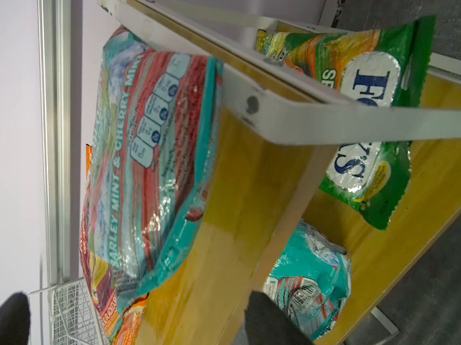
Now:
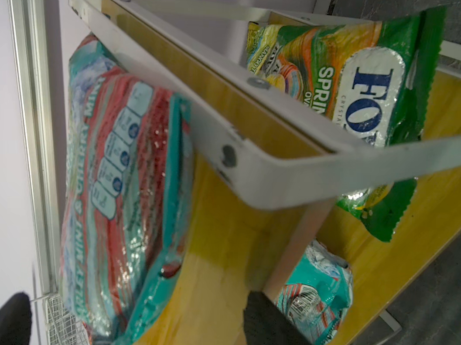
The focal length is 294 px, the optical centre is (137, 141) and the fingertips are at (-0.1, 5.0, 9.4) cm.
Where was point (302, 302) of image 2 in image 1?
[302, 294]
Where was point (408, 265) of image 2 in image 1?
[403, 254]
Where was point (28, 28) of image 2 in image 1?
[55, 30]
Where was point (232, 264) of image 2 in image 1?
[245, 220]
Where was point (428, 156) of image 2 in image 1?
[413, 121]
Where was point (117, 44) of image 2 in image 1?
[148, 32]
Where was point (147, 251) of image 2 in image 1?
[177, 195]
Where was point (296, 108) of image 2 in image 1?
[305, 79]
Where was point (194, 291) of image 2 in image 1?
[207, 255]
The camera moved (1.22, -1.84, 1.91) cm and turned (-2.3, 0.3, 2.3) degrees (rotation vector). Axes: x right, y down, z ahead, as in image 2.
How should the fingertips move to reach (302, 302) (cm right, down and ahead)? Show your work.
Match in image 1: (302, 294)
Lens distortion: small
Corrected for the turn = (302, 294) rotated by (2.3, -0.3, -2.3) degrees = (302, 272)
Parallax in y = 272 - 302 = -30 px
Pixels from centre = 272 - 141 = 131 px
Depth = (focal length * move down - pixels from centre * move ahead) / parallax = (294 * (-1.84) - 131 * 1.91) / (-30) = (-540.96 - 250.21) / (-30) = -791.17 / (-30) = 26.4 cm
Right of the camera ~ 14.8 cm
Down from the camera ~ 13.6 cm
Offset = (right, down, depth) - fingertips = (14.8, 13.6, 26.4) - (-0.1, 5.0, 9.4) = (14.9, 8.6, 17.0) cm
Would closing now pinch that exact spot? no
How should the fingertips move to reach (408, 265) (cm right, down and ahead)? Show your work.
Match in image 1: (403, 254)
Lens distortion: small
Corrected for the turn = (403, 254) rotated by (2.3, -0.3, -2.3) degrees = (401, 230)
Parallax in y = 230 - 265 = -35 px
Pixels from centre = 230 - 141 = 89 px
Depth = (focal length * move down - pixels from centre * move ahead) / parallax = (294 * (-1.84) - 89 * 1.91) / (-35) = (-540.96 - 169.99) / (-35) = -710.95 / (-35) = 20.3 cm
Right of the camera ~ 18.7 cm
Down from the camera ~ 8.1 cm
Offset = (right, down, depth) - fingertips = (18.7, 8.1, 20.3) - (-0.1, 5.0, 9.4) = (18.8, 3.1, 10.9) cm
Would closing now pinch that exact spot? no
